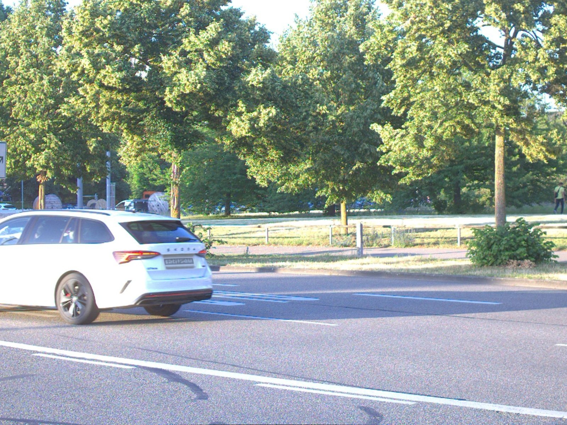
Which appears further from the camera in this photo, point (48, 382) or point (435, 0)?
point (435, 0)

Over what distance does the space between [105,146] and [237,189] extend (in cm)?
3357

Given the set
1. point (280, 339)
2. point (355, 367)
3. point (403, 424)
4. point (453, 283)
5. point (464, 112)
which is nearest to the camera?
point (403, 424)

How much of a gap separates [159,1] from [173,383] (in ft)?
76.6

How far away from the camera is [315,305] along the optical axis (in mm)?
18824

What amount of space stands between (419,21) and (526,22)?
245cm

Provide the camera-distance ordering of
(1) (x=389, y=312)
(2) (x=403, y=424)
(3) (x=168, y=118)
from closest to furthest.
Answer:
(2) (x=403, y=424)
(1) (x=389, y=312)
(3) (x=168, y=118)

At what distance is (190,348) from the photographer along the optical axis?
12.9 meters

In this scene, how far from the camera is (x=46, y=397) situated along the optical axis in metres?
9.49

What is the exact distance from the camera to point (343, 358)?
12217 mm

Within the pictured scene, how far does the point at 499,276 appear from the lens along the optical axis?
24546mm

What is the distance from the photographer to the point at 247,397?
9639 millimetres

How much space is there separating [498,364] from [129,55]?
70.6ft

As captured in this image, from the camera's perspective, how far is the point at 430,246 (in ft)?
119

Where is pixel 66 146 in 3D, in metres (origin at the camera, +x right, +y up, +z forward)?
(-7.92, 2.38, 44.10)

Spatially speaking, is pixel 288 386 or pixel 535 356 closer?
pixel 288 386

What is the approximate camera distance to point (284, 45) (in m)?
33.8

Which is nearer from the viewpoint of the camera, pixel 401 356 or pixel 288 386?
pixel 288 386

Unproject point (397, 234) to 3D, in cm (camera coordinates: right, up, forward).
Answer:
(382, -74, 4078)

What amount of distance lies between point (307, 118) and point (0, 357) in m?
21.7

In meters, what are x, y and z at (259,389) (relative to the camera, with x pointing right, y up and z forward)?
(-0.20, -1.47, 10.12)

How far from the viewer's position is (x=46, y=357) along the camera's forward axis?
12.0 meters

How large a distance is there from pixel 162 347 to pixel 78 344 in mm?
995
